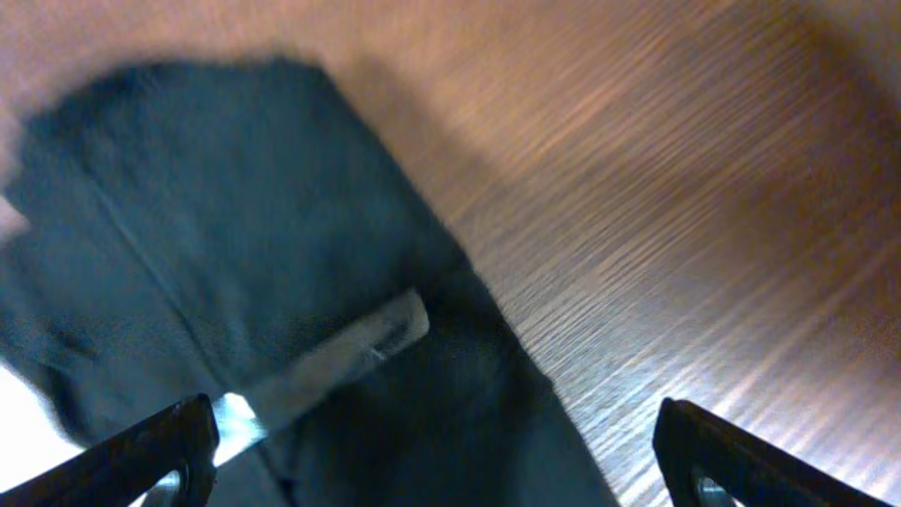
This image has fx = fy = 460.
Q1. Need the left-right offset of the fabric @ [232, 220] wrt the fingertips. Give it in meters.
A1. Left 0.078m

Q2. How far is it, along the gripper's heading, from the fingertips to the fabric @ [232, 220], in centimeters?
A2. Approx. 8.3cm

